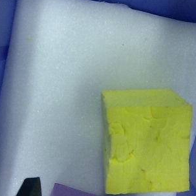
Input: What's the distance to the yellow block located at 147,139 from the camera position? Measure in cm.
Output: 19.9 centimetres.
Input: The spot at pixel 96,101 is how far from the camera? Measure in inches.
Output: 9.9 inches.
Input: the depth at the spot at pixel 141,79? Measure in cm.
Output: 25.0 centimetres.
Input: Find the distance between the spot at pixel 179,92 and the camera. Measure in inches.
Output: 9.9 inches.
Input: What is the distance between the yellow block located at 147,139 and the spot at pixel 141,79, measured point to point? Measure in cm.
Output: 6.7 centimetres.
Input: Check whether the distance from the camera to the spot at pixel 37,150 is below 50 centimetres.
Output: Yes.
